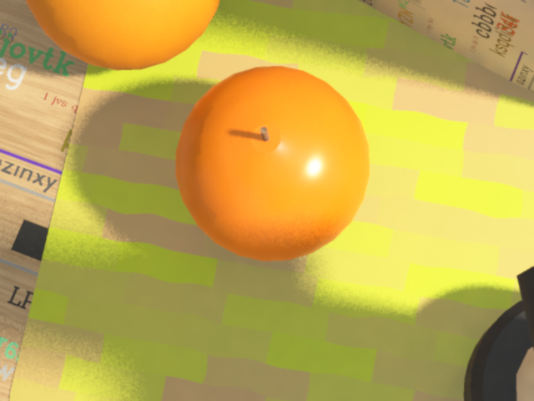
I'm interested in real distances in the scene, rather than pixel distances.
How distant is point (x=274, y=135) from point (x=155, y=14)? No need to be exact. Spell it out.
seven centimetres
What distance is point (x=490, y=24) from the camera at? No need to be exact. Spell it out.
forty-three centimetres
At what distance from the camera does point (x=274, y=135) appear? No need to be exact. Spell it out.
forty centimetres
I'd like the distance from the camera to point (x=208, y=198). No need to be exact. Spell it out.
forty-one centimetres
